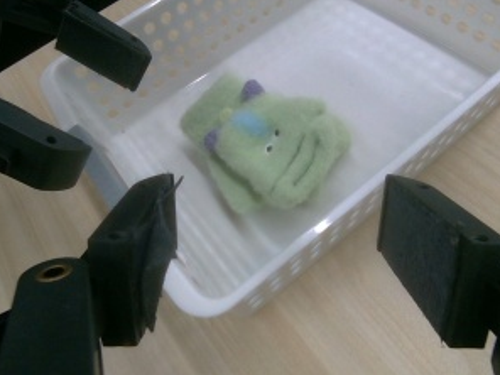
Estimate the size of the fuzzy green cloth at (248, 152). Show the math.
Actual size ≈ 8.2 cm
Opposite edges: (216, 185), (303, 98)
Size in the image = √((303 - 216)² + (185 - 98)²) = 123 px
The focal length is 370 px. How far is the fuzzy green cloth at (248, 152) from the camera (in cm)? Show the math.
Depth = focal length · actual size / size in the image = 370 · 8.2 / 123 = 24.7 cm
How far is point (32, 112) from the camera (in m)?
0.356
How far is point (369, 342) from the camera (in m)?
0.211
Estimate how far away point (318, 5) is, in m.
0.357
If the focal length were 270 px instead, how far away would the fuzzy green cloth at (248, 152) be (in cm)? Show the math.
Depth = focal length · actual size / size in the image = 270 · 8.2 / 123 = 18.0 cm
